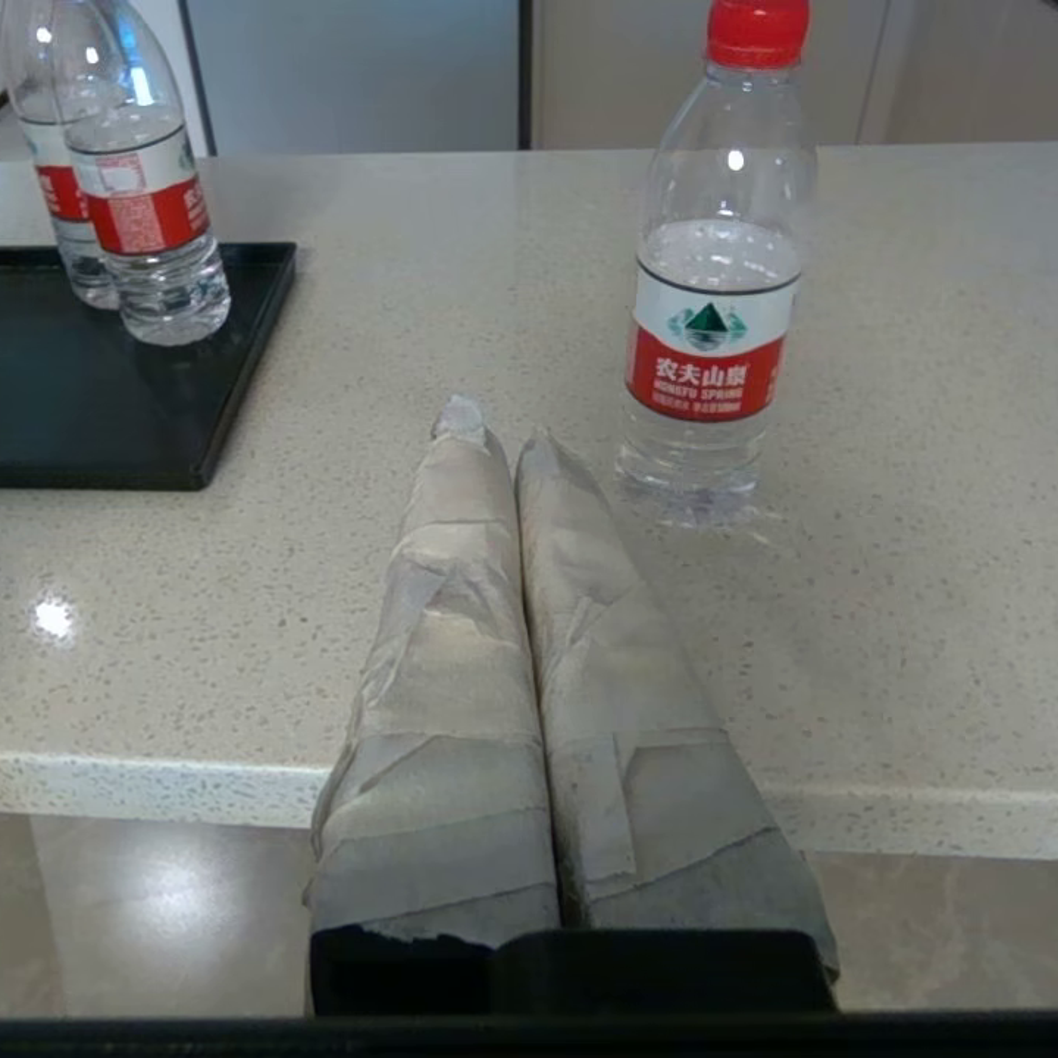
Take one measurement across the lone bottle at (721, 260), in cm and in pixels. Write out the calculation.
True size: about 5.9 cm
Edge pixels: (637, 248), (802, 272)
Size in the image = sqrt((802 - 637)^2 + (272 - 248)^2) = 167 px
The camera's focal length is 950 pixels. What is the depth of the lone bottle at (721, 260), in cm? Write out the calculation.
Depth = focal length * true size / size in the image = 950 * 5.9 / 167 = 33.6 cm
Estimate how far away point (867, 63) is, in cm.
167.0
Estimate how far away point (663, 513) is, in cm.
41.6
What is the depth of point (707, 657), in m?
0.37
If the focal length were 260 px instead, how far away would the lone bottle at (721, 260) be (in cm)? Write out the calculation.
Depth = focal length * true size / size in the image = 260 * 5.9 / 167 = 9.2 cm
